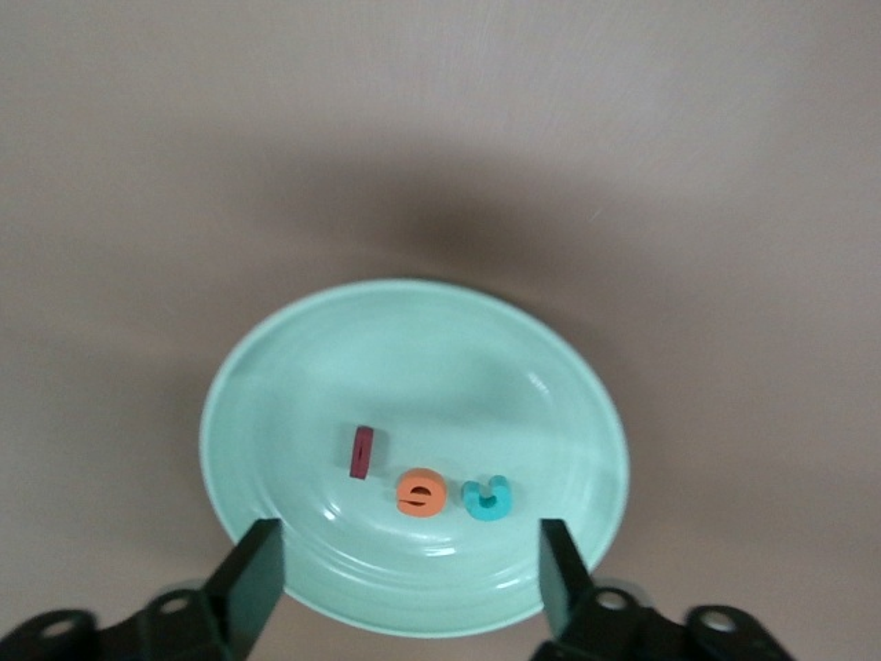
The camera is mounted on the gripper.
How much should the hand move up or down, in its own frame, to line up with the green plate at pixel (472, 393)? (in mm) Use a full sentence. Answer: The up/down move of the end effector in its own frame that lines it up with the green plate at pixel (472, 393) is 27 millimeters up.
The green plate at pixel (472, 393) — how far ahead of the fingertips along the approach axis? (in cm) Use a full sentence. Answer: The gripper's remaining advance to be level with the green plate at pixel (472, 393) is 9.6 centimeters.
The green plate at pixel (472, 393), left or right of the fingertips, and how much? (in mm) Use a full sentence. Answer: The left/right displacement of the green plate at pixel (472, 393) relative to the tool tip is 24 millimeters right.
